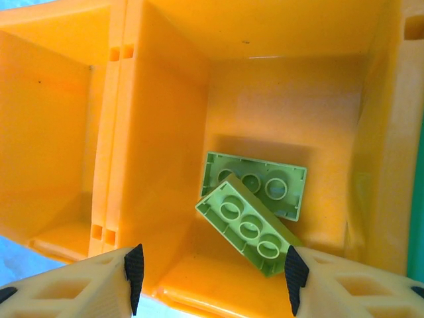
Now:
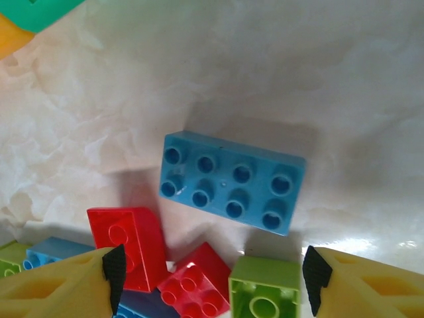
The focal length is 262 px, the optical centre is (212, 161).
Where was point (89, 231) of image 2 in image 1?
out of view
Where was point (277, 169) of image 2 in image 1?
moved
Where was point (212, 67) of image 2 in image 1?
out of view
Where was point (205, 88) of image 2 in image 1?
out of view
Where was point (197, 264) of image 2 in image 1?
out of view
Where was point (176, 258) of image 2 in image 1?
out of view
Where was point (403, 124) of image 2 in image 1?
out of view
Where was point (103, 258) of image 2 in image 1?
on the gripper
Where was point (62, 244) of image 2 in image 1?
out of view
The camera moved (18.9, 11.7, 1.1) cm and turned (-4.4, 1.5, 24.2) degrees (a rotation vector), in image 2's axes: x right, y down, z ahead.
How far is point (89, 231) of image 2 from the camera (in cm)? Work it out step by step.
In image 1: out of view, so can't triangulate
Depth by eye ≈ 17.9 cm
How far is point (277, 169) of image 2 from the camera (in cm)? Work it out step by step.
In image 1: it moved, so can't triangulate
Depth by eye ≈ 10.6 cm
